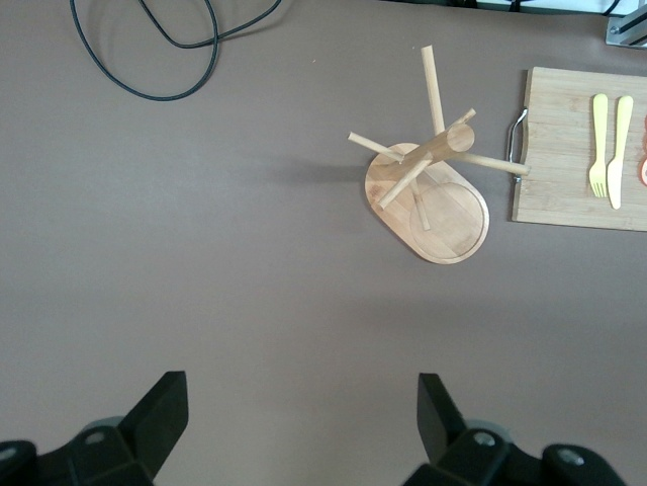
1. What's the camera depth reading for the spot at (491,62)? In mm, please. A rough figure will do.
Approximately 612 mm.
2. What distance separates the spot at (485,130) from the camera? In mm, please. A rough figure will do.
Approximately 620 mm.
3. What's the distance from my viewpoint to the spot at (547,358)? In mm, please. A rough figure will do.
Approximately 657 mm.
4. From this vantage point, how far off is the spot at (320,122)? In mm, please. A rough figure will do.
Approximately 608 mm.
